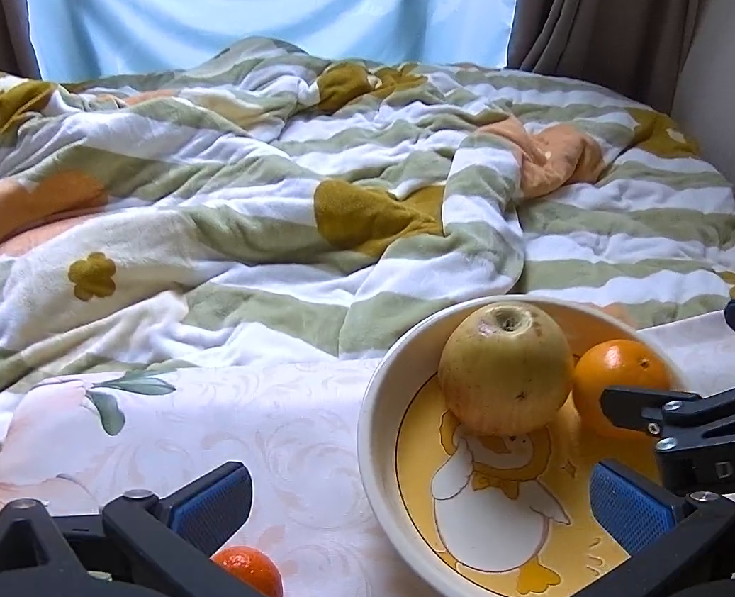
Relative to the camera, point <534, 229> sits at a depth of 74.1 cm.
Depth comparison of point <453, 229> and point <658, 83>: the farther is point <658, 83>.
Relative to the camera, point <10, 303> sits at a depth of 56.6 cm.
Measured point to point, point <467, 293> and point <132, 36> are 123.4 cm apart.
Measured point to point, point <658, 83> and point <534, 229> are 82.0 cm apart.
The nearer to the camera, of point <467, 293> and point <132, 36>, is point <467, 293>.
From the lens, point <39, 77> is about 111.8 cm away.
